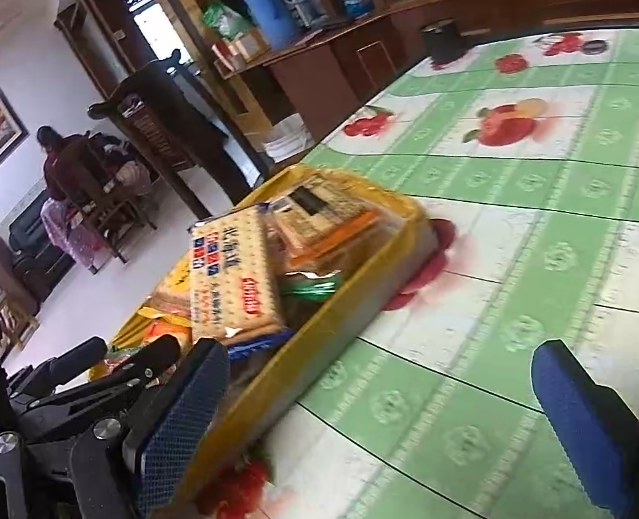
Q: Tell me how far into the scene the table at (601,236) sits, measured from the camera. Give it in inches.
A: ~8.2 in
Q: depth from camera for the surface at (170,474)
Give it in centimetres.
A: ~7.8 cm
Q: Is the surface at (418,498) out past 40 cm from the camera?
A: no
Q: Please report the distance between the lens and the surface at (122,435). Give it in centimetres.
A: ~7.6 cm
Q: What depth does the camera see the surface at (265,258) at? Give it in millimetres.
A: ~265 mm
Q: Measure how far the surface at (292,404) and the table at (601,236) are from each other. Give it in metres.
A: ~0.221 m
